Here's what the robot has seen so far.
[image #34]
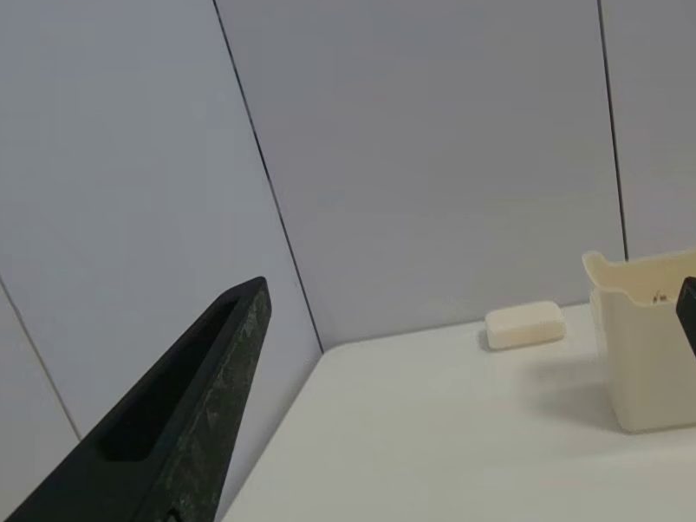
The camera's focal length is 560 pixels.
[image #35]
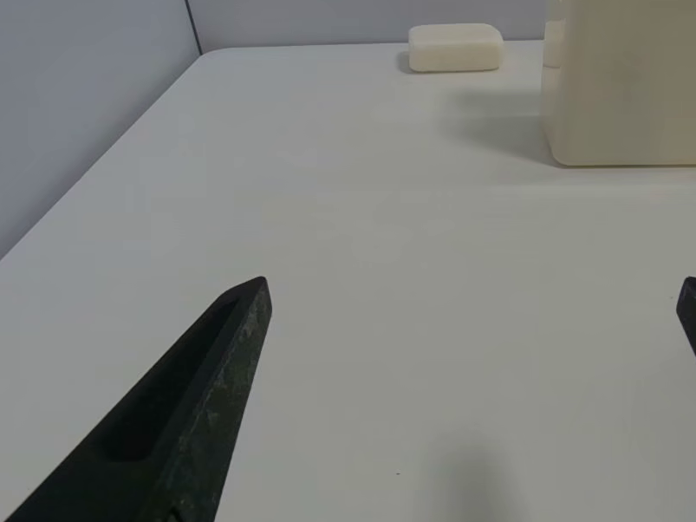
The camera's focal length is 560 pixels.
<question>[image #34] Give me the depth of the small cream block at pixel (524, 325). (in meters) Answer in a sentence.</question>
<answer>The small cream block at pixel (524, 325) appears at a camera distance of 0.622 metres.</answer>
